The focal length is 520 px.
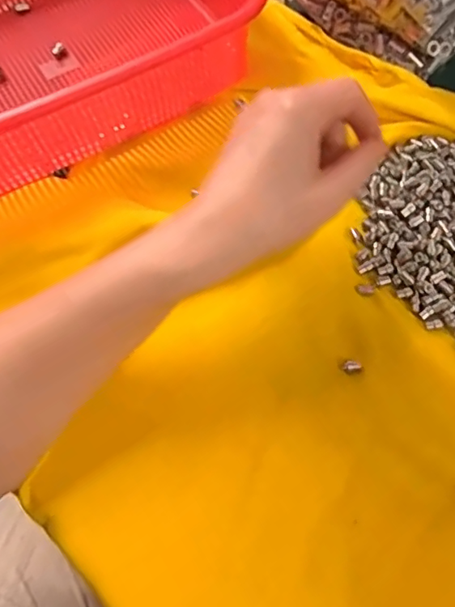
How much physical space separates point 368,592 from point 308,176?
8.01 inches

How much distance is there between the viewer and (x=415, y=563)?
0.255 meters

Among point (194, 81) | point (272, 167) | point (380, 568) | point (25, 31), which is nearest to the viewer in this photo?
point (272, 167)

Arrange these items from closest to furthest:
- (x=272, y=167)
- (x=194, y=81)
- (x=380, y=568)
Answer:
(x=272, y=167)
(x=380, y=568)
(x=194, y=81)

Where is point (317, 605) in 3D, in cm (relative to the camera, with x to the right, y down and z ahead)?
(4.5, 14.3, 25.0)

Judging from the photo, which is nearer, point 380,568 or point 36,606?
point 380,568

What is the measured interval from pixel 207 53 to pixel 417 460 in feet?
0.917

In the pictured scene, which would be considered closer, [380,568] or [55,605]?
[380,568]

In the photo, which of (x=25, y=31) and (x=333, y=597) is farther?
(x=25, y=31)

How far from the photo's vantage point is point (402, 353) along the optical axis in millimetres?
299

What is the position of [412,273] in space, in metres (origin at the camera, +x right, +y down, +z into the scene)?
(0.117, -0.019, 0.311)

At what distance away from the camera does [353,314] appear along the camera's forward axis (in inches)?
12.32

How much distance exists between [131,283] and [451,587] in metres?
0.214

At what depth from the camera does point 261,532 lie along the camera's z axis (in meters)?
0.265

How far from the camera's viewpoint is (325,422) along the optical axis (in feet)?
0.936

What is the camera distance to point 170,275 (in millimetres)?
237

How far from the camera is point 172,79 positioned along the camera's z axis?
0.340 m

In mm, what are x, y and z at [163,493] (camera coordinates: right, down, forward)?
(-30, 97, 280)

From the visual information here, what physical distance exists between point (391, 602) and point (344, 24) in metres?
0.400

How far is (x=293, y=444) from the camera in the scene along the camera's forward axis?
0.922 feet

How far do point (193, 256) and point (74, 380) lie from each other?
0.277 feet

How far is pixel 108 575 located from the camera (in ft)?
0.880

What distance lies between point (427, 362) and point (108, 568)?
0.653 feet
